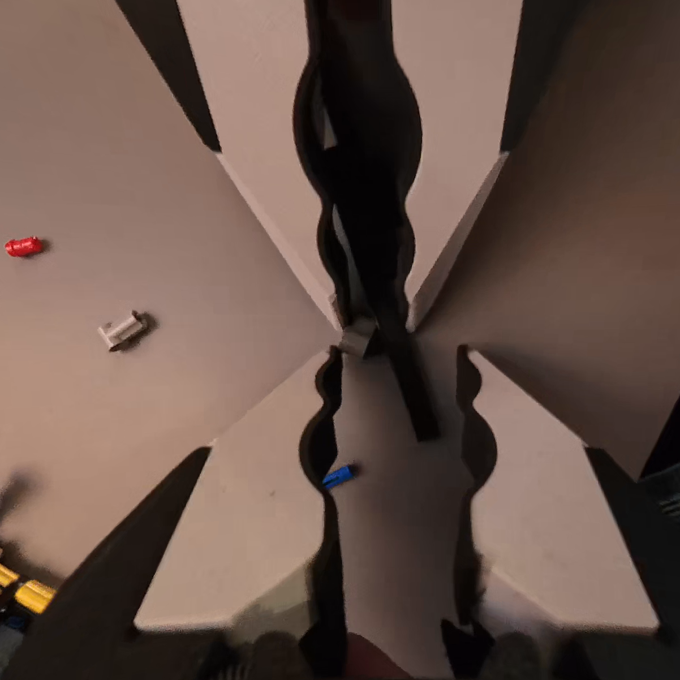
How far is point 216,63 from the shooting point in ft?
0.349

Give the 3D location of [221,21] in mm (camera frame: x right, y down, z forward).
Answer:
(-21, -60, 102)

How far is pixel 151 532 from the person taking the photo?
0.076m

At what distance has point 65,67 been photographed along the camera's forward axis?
0.187m

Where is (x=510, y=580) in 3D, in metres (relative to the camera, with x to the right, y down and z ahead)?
(0.025, 0.036, 0.060)

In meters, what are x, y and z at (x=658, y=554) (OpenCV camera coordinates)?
(0.050, 0.034, 0.061)

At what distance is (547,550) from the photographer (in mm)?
64

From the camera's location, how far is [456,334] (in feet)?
0.512

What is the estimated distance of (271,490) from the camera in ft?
0.269

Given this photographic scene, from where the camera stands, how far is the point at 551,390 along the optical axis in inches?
5.84

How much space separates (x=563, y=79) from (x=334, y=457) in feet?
0.479

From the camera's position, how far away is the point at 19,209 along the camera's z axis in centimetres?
18.6

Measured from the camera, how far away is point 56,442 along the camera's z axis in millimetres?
178
